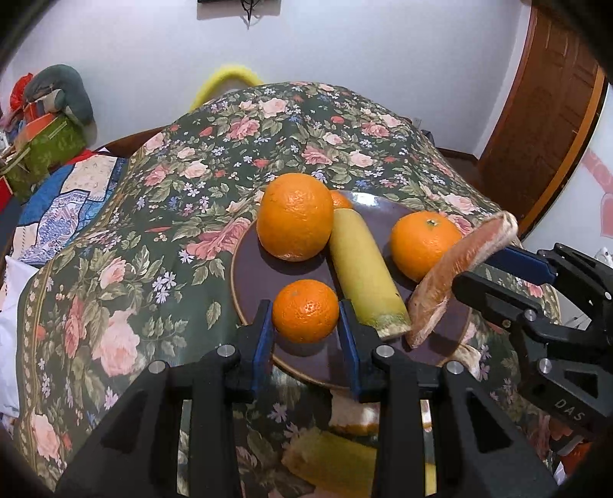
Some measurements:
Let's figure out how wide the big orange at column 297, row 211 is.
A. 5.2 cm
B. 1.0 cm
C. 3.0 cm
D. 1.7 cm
A

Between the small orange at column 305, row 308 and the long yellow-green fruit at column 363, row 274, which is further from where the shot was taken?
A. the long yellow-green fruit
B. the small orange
A

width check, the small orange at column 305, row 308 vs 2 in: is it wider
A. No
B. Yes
A

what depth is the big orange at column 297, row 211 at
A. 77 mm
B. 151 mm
B

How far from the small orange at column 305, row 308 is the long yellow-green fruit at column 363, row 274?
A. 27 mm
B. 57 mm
B

